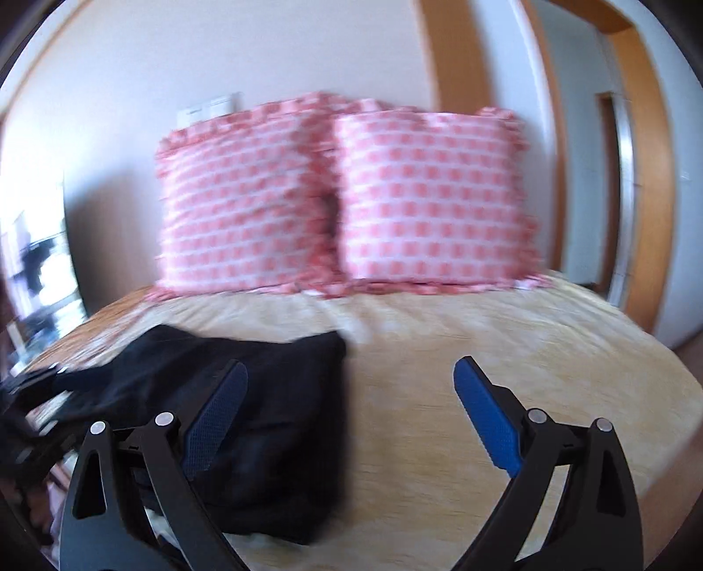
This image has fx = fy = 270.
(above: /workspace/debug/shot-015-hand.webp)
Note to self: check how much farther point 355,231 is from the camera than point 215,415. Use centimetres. About 44.3 cm
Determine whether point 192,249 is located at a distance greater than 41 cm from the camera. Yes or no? Yes
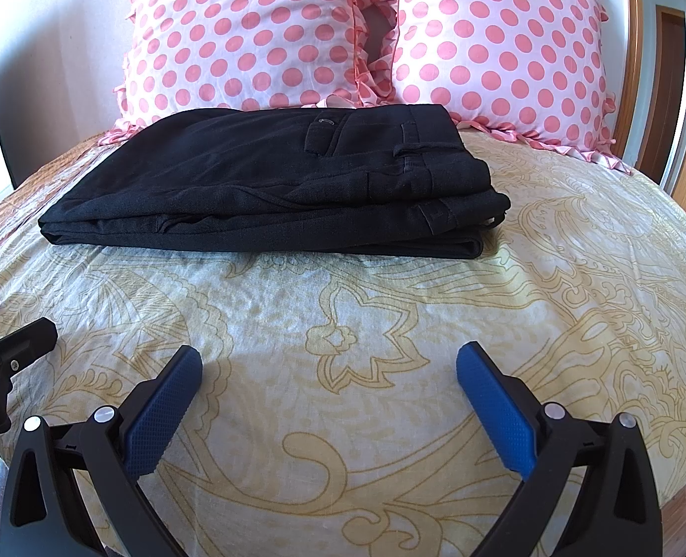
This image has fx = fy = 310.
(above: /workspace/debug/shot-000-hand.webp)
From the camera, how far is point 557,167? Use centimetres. About 28.9 cm
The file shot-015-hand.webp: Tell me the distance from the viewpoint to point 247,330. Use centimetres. About 41.8 cm
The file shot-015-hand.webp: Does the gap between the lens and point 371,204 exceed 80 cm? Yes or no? No
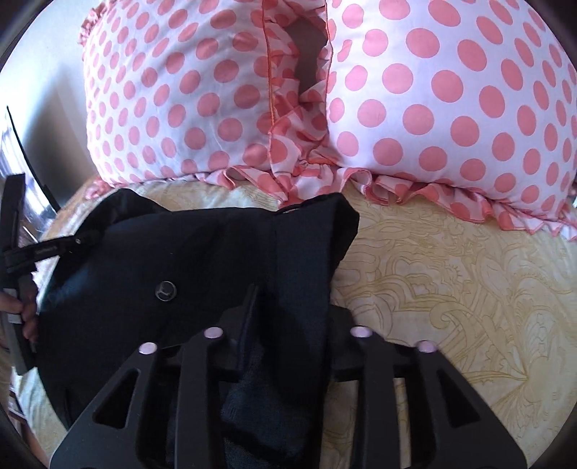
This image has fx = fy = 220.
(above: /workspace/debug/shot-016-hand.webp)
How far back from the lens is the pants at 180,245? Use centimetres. About 14.7 cm
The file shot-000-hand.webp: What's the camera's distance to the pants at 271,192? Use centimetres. About 14.2 cm
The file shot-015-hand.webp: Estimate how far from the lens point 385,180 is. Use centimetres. About 46.4 cm
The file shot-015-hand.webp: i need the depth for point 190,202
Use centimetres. About 52.9 cm
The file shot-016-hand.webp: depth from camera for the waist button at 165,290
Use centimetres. About 12.7 cm
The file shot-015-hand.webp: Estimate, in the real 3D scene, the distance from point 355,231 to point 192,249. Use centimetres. About 36.9 cm
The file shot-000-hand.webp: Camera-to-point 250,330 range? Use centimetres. About 12.4 cm
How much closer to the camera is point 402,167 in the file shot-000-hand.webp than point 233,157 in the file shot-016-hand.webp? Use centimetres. 6.7 cm
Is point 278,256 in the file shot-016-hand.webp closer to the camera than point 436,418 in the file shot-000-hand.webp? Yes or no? No
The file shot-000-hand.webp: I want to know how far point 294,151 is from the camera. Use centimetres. About 20.0 cm
